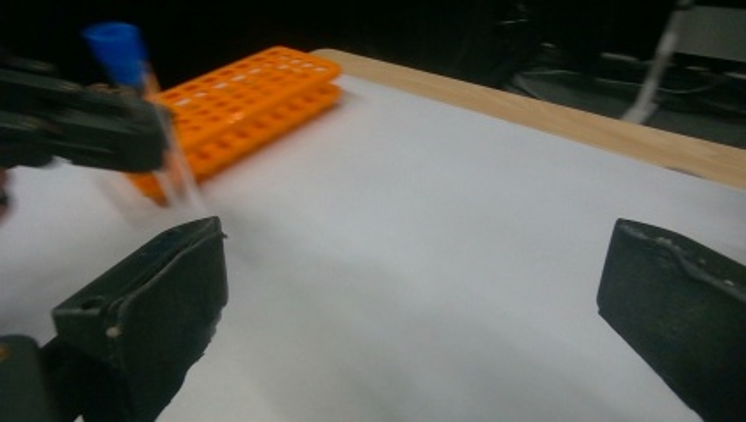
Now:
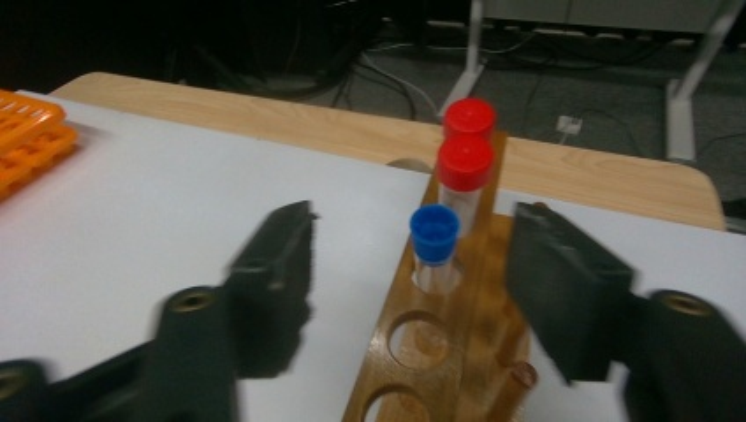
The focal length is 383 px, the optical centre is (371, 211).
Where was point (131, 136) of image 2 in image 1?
[381, 102]
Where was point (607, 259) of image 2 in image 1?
on the gripper
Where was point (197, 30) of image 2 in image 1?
[371, 32]
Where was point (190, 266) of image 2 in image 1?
[470, 222]
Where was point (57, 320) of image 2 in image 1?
[351, 242]
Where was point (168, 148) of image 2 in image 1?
[419, 117]
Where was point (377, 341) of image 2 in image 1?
out of view
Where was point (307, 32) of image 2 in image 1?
[473, 46]
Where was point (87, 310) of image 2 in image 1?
[376, 239]
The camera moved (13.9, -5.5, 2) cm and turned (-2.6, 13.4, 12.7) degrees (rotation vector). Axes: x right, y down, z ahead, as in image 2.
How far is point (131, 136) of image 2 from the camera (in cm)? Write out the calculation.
In image 1: (381, 102)
Lens distortion: small
Corrected for the turn = (381, 102) rotated by (2.6, -13.4, -12.7) degrees = (263, 90)
Parallax in x = 263 - 131 = 132 px
Pixels from centre = 263 - 371 = -108 px
Depth = (focal length * move right - pixels from centre * move ahead) / parallax = (383 * 13.9 - (-108) * 2) / 132 = (5323.7 - (-216)) / 132 = 5539.7 / 132 = 42.0 cm
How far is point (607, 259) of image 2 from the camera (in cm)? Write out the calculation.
In image 1: it moves with the camera, so can't triangulate
Estimated depth: about 7.3 cm
